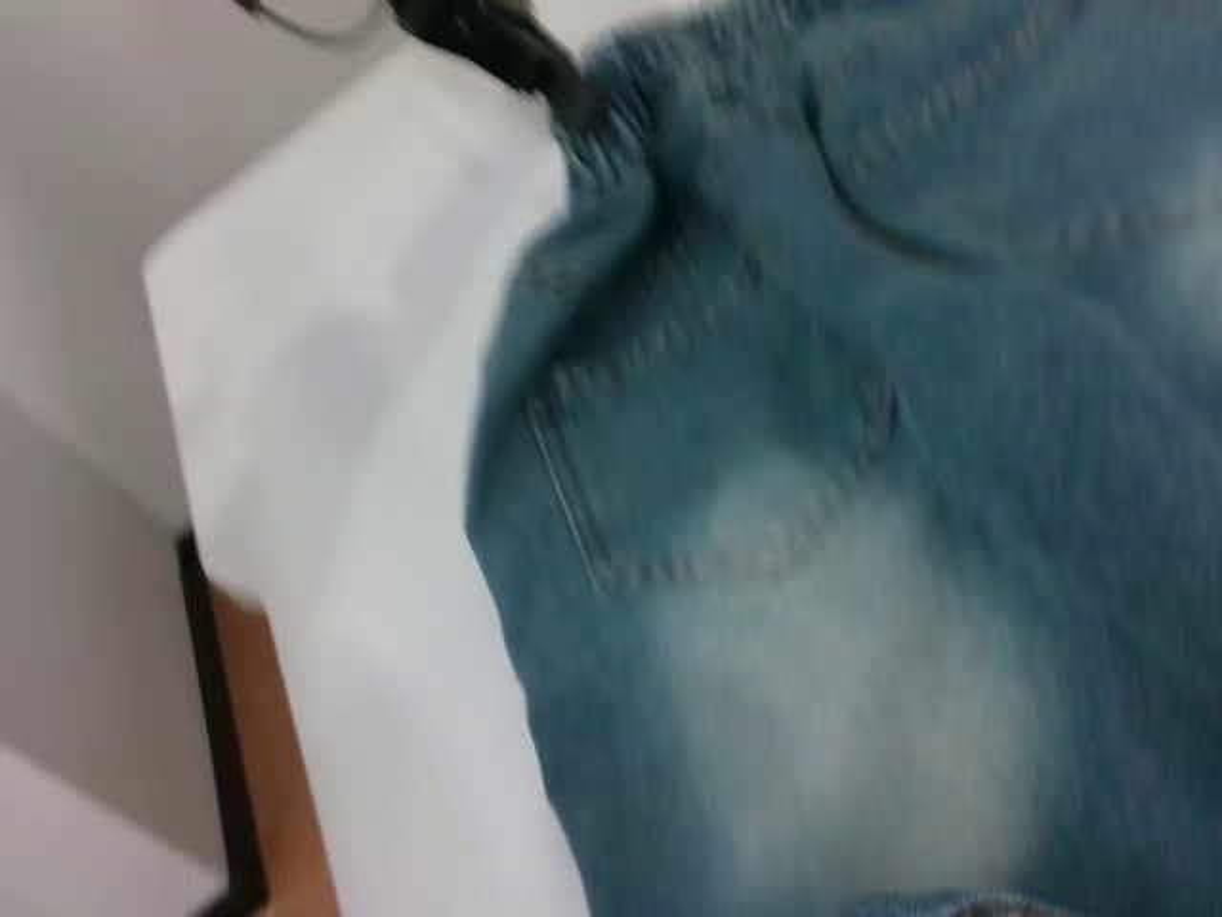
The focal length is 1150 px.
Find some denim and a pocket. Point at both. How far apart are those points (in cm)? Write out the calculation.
Denim: at (846, 501), depth: about 34.7 cm
Pocket: at (707, 447), depth: about 39.3 cm
Difference across the image: about 4.2 cm
Depth difference = 39.3 - 34.7 = 4.6 cm
Total distance = sqrt(difference across the image^2 + depth difference^2) = sqrt(4.2^2 + 4.6^2) = 6.2 cm
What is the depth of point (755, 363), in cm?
40.8
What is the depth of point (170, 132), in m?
1.451
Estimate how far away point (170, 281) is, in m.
0.785
